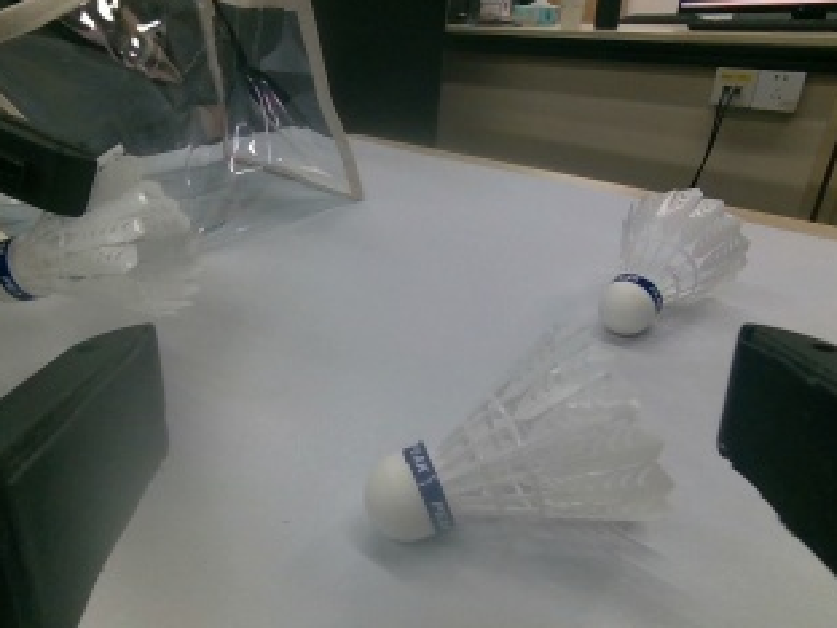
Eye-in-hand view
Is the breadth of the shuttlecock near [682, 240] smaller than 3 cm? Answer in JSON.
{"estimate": false}
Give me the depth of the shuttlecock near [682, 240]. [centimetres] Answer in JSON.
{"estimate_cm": 28.1}
